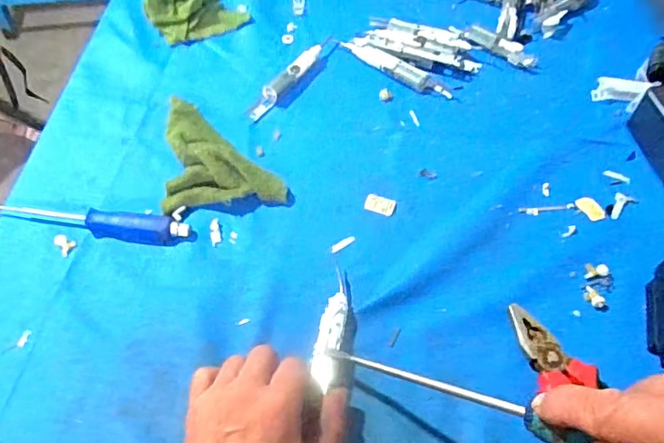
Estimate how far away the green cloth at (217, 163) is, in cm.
50.4
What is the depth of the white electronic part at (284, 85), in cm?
56.6
